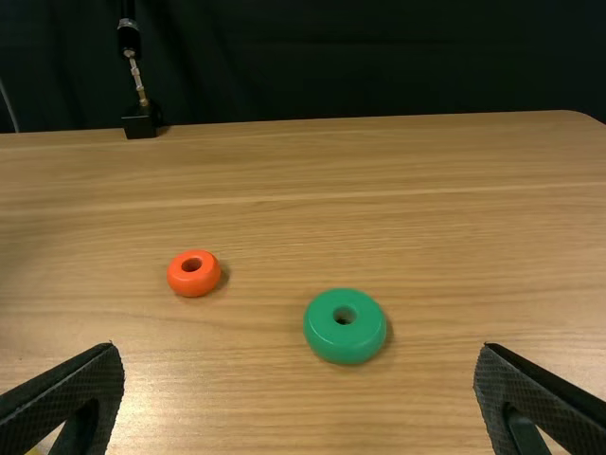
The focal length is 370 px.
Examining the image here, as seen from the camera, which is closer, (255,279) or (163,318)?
(163,318)

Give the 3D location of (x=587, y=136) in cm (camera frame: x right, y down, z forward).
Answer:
(41.6, -13.3, 52.0)

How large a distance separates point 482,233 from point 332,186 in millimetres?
168

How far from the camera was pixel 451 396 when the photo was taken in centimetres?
22.9

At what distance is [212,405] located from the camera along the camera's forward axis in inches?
9.08

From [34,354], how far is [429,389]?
278 millimetres

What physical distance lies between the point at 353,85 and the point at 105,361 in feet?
2.198

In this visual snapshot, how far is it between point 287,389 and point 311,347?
31 millimetres

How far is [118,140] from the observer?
0.561 metres

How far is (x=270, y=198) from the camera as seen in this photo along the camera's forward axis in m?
0.418

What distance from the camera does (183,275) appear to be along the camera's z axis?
0.295 meters

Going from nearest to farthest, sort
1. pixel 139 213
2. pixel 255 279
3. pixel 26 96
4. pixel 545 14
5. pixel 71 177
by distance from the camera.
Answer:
pixel 255 279 < pixel 139 213 < pixel 71 177 < pixel 545 14 < pixel 26 96

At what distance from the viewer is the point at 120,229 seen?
14.99 inches

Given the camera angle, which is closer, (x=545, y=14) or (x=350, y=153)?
(x=350, y=153)

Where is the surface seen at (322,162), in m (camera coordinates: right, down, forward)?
(0.033, -0.087, 0.482)

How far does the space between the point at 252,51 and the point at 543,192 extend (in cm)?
50.8

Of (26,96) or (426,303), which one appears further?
(26,96)

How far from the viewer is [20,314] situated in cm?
29.4

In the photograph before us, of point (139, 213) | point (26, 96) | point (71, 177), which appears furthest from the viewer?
point (26, 96)

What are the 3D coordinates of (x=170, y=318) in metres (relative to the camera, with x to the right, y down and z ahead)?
(-0.099, 0.070, 0.287)

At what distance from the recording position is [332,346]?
0.789ft

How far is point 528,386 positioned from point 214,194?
38.9 centimetres

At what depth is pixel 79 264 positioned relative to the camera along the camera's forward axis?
1.114ft
